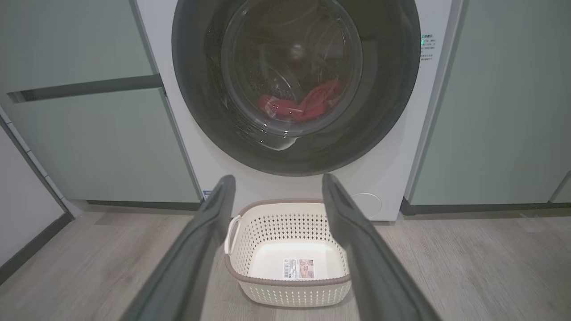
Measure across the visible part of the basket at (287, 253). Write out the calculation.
Actual size ~ 26.8 cm
Edges: (287, 199), (287, 306)
Size in pixels = 306 - 199 = 107 px
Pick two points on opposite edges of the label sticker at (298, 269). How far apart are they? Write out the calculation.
Actual size ~ 8.7 cm
Edges: (283, 269), (314, 269)
Size in pixels = 314 - 283 = 31 px
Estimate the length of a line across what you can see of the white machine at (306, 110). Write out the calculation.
Actual size ~ 62.2 cm
Edges: (171, 110), (426, 110)
Size in pixels = 426 - 171 = 255 px
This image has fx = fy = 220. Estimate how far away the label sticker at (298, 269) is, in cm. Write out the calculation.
Distance from the camera = focal length * actual size / size in pixels = 220 * 8.7 / 31 = 61.7 cm
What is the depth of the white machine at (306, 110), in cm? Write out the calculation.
Distance from the camera = focal length * actual size / size in pixels = 220 * 62.2 / 255 = 53.7 cm
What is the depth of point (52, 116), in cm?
62.6
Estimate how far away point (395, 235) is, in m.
0.697
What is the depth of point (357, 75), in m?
0.471
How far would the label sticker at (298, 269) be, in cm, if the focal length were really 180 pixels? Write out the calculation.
Distance from the camera = focal length * actual size / size in pixels = 180 * 8.7 / 31 = 50.5 cm
